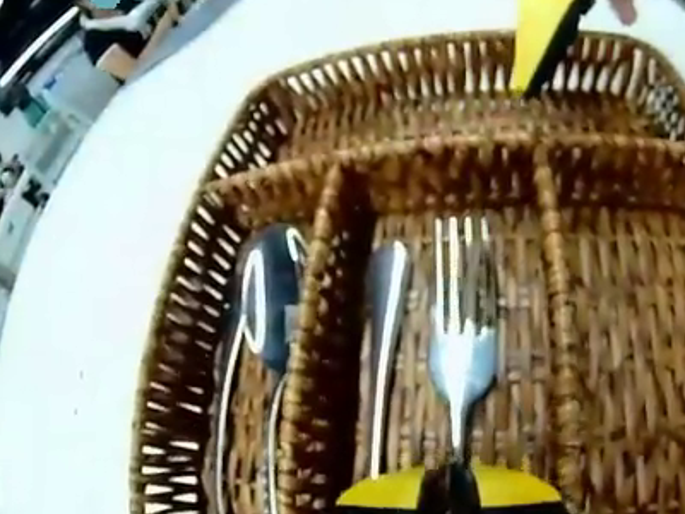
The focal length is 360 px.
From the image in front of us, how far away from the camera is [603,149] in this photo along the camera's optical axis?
109 millimetres

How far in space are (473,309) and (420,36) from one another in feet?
0.524

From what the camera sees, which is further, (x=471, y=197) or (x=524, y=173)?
(x=471, y=197)

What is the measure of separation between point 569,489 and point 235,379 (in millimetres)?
151

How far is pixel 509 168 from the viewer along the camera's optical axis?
132 mm

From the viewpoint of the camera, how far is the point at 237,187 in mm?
174

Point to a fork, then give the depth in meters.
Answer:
(461, 336), 0.127 meters

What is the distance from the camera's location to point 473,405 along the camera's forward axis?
116 mm

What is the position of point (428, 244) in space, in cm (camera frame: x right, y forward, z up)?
(3.8, 15.7, 0.6)

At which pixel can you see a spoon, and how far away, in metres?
(266,305), 0.148 metres

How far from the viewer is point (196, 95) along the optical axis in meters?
0.400

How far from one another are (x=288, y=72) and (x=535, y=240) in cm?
18.3

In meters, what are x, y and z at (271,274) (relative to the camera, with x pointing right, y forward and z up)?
(-0.030, 0.150, -0.007)

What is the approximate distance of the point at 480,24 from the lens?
25.6 centimetres

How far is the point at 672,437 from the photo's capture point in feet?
0.257

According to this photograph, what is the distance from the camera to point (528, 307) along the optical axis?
12.7 cm

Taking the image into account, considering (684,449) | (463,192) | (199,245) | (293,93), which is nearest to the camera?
(684,449)

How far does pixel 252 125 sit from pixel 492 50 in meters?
0.150

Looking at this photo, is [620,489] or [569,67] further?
[569,67]

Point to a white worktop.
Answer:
(72, 340)
